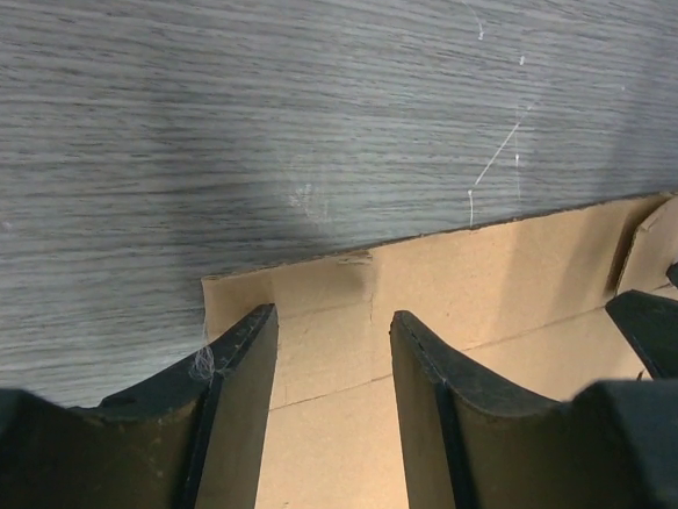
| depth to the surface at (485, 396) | 0.074 metres. |
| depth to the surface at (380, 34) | 0.134 metres. |
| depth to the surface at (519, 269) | 0.198 metres. |
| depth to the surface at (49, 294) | 0.122 metres. |
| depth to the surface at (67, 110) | 0.109 metres. |
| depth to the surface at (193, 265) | 0.137 metres. |
